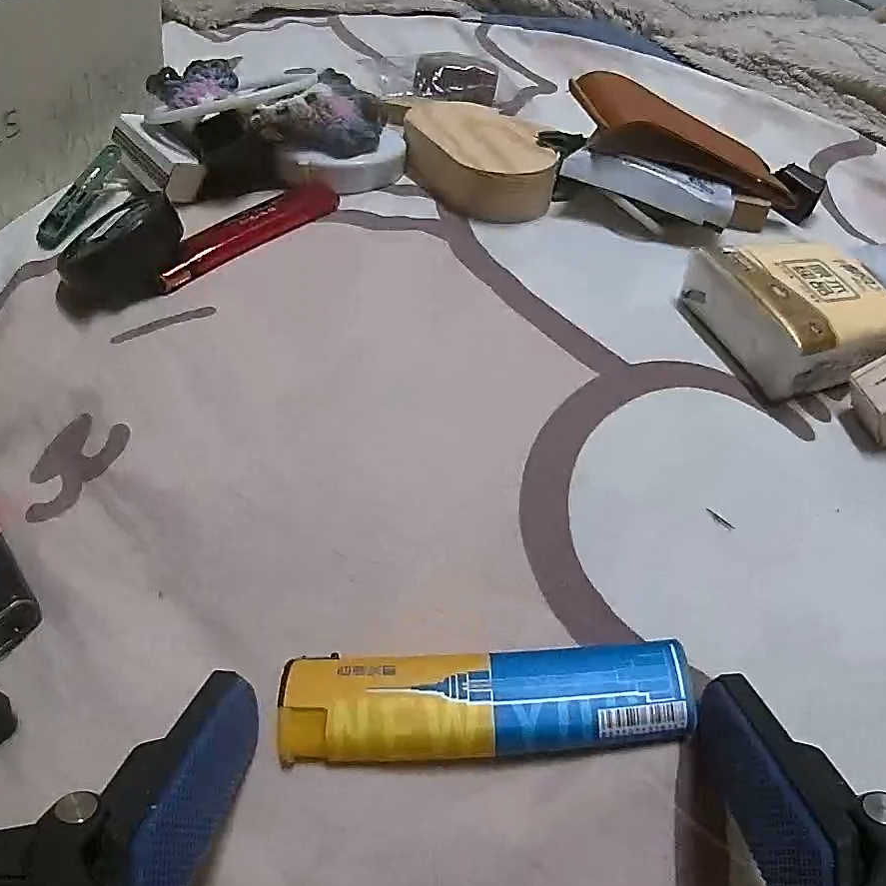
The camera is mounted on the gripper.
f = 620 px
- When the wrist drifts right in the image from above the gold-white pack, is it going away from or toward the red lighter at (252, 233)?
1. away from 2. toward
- 1
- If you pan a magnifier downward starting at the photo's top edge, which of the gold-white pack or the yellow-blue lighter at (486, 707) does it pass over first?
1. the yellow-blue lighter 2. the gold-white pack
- 2
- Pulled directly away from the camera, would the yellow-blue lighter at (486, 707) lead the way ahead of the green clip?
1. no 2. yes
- 1
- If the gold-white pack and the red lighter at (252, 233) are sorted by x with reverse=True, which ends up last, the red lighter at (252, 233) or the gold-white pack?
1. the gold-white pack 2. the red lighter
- 2
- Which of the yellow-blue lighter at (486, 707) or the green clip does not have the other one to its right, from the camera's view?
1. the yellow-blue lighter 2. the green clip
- 1
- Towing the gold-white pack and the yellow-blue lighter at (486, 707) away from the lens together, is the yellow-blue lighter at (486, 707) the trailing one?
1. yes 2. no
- 1
